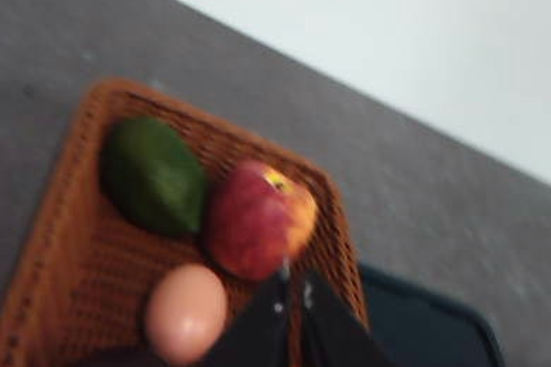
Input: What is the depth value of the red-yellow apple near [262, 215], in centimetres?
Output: 39.2 centimetres
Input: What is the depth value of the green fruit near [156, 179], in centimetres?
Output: 39.1 centimetres
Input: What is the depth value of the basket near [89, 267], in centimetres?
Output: 37.2 centimetres
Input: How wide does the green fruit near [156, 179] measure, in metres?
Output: 0.065 metres
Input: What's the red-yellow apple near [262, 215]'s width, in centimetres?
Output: 6.5 centimetres
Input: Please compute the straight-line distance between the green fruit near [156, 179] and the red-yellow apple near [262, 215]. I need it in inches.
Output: 2.7 inches
